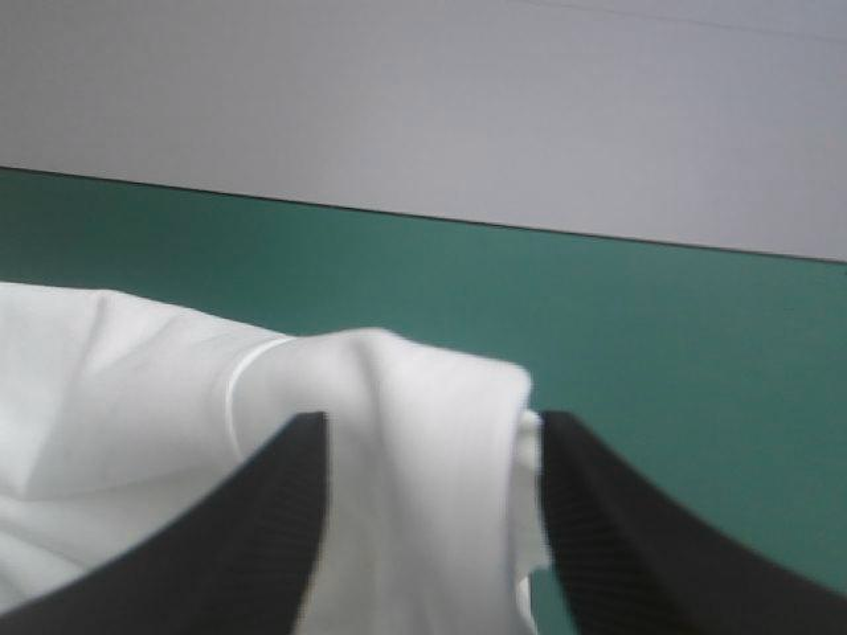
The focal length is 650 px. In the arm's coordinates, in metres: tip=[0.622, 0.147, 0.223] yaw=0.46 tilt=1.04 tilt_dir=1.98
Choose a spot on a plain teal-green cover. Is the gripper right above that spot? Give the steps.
Plain teal-green cover: at (702, 357)
Where the gripper would land: (388, 621)
Gap right in the image: about 0.142 m
Gap up in the image: about 0.117 m
Image right, in the arm's axes = (cos(yaw), sin(yaw)) = (cos(0.46), sin(0.46)) = (0.896, 0.444)
Image up, in the arm's axes = (-sin(yaw), cos(yaw)) = (-0.444, 0.896)
Move = gap right * image right + gap up * image up = 0.142 * (0.896, 0.444) + 0.117 * (-0.444, 0.896) = (0.075, 0.168) m
New position = tip + move = (0.622, 0.147) + (0.075, 0.168) = (0.697, 0.315) m
Length of the move = sqrt(0.075^2 + 0.168^2) = 0.184 m
Lined up (within 0.02 m)? 0.184 >= 0.02, so no
